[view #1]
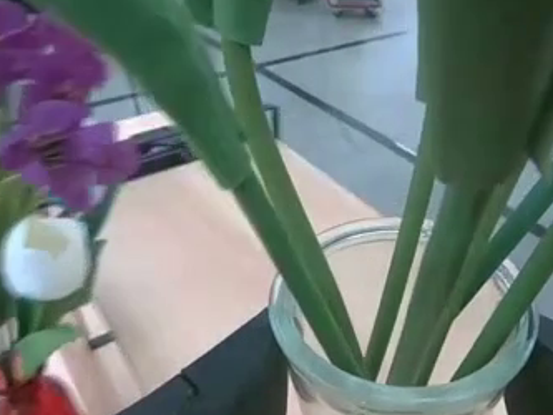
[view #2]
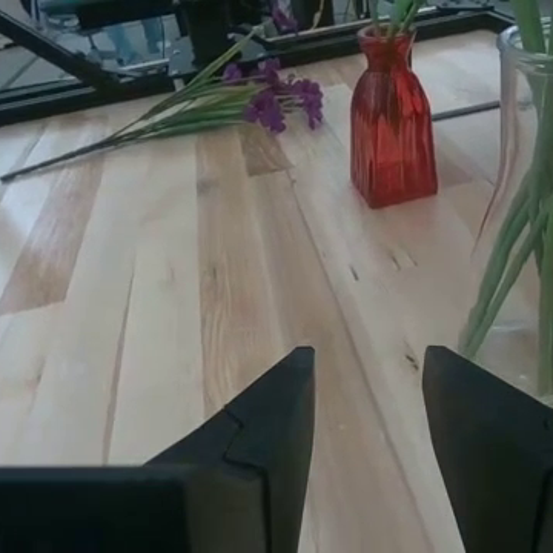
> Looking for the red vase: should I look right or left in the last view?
Right.
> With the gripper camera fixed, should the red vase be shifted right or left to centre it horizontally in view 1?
Right.
